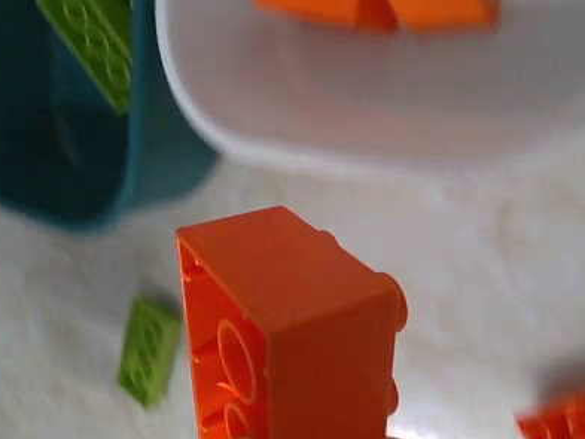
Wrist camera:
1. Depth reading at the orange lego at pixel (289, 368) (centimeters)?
7.3 cm.
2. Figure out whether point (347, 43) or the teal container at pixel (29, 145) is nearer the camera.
Point (347, 43).
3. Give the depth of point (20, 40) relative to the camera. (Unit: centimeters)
34.5 cm.
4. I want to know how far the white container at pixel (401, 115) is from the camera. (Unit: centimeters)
23.3 cm.
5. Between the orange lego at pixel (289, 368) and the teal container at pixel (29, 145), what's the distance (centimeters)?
32.4 cm.
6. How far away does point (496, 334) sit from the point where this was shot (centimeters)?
22.3 cm.
